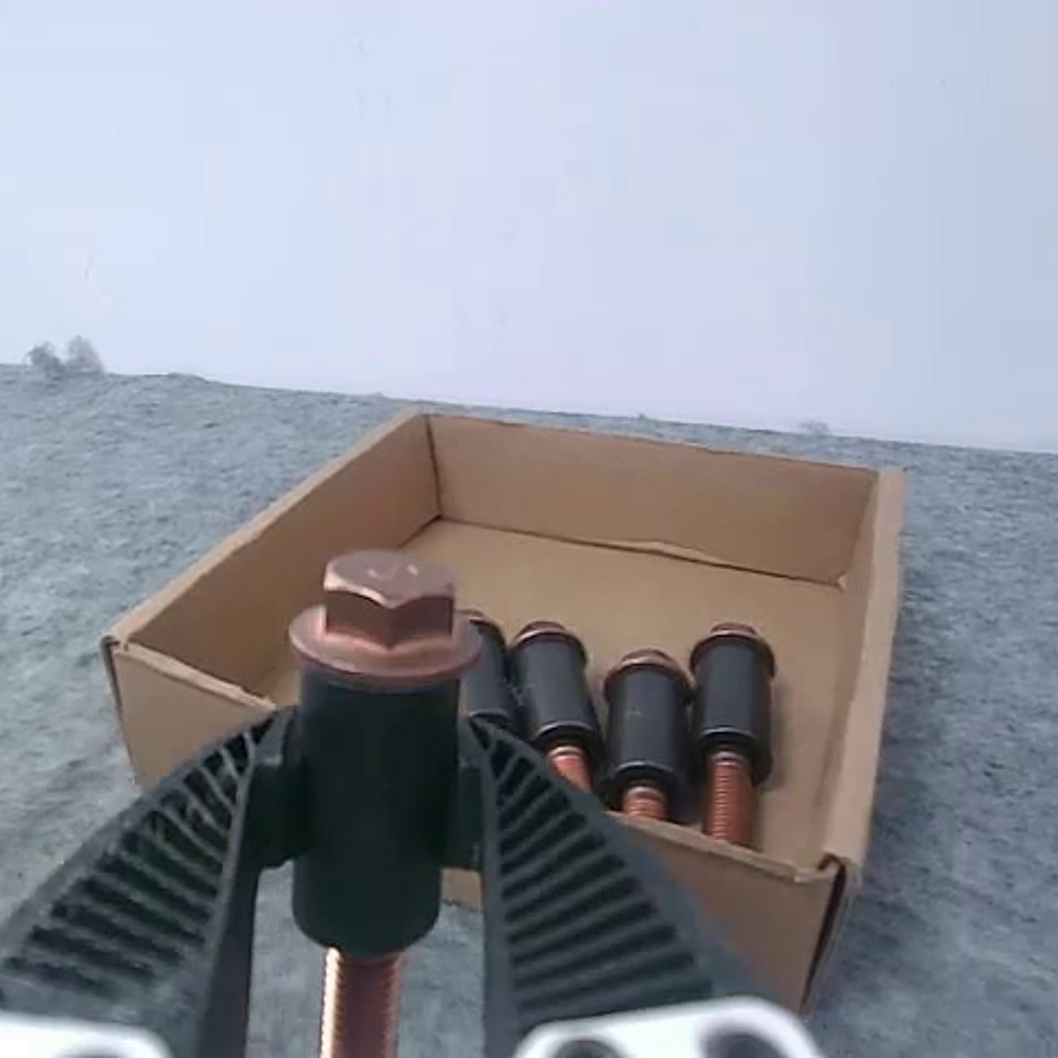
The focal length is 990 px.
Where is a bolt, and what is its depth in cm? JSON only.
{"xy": [732, 662], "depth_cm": 24.2}
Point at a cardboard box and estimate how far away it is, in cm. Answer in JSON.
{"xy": [644, 541], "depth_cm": 31.5}
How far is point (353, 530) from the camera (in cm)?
29.6
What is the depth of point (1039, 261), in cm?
35.1
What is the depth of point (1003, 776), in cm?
22.9
